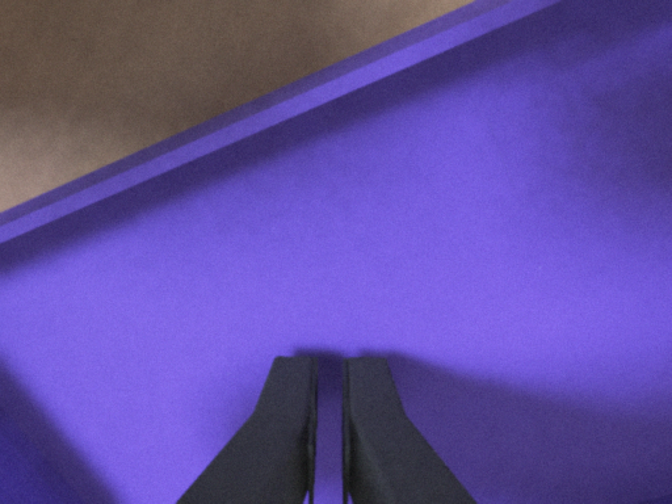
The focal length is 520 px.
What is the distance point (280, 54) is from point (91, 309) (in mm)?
63

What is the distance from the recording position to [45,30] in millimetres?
86

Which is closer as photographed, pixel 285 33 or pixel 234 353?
pixel 285 33

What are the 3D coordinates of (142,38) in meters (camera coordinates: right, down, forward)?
(-0.032, -0.036, 0.086)

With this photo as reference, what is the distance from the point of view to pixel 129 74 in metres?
0.089

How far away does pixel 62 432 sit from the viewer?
120 millimetres

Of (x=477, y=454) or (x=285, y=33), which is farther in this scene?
(x=477, y=454)

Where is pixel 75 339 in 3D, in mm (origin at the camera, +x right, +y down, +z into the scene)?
(-55, 18, 109)

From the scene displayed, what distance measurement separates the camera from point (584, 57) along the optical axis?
83mm

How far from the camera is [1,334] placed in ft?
0.356

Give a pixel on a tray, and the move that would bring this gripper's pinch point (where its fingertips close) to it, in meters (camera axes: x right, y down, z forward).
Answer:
(373, 247), offset (0.008, -0.030, -0.009)

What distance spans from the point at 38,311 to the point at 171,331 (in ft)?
0.089

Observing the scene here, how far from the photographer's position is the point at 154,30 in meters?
0.086

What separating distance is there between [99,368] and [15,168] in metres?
0.044

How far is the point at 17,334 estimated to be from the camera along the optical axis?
0.356 feet

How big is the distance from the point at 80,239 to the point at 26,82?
2.9cm

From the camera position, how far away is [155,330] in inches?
4.23
